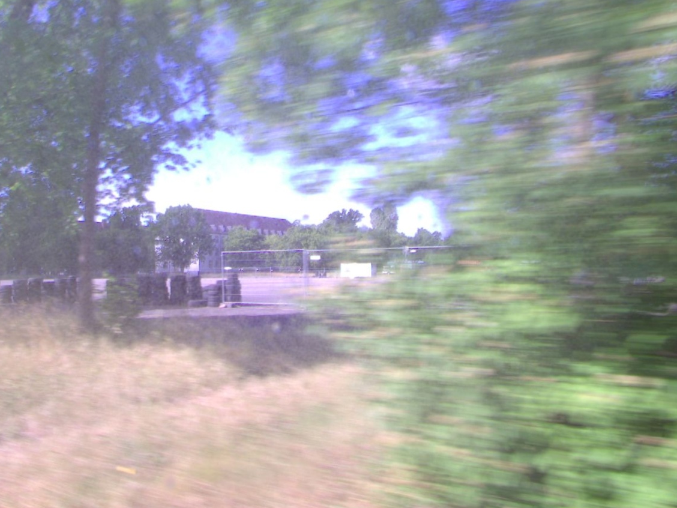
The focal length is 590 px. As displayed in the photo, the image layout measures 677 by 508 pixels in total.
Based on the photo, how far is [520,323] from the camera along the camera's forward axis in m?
2.54

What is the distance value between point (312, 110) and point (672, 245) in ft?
5.33

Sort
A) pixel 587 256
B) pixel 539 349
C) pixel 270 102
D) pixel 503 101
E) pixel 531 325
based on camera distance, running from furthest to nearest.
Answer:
1. pixel 503 101
2. pixel 270 102
3. pixel 539 349
4. pixel 531 325
5. pixel 587 256

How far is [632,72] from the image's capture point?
115 centimetres

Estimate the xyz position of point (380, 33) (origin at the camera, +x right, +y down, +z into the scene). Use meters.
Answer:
(0.09, -0.50, 1.44)

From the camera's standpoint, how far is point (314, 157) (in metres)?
2.83

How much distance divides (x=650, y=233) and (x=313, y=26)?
1495mm

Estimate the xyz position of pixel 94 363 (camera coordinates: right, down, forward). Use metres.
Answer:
(-2.82, 1.22, 6.48)

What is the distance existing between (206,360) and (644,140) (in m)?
5.45

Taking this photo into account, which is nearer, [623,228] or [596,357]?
[623,228]

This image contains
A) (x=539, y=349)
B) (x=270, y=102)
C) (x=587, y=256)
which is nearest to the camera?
(x=587, y=256)

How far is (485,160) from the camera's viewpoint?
7.40 feet

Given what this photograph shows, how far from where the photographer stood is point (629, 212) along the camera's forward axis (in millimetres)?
1908

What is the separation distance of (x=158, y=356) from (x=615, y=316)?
528cm

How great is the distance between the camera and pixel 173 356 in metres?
6.64

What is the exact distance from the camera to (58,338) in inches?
292

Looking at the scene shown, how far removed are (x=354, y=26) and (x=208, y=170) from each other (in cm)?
874

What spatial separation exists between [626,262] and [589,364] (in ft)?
4.25

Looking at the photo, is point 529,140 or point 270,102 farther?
point 529,140

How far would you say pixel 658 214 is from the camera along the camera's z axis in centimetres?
180

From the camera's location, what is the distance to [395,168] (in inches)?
107

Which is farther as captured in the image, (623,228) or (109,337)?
(109,337)

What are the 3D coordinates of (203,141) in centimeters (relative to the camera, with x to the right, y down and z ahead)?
(-263, -209, 1123)
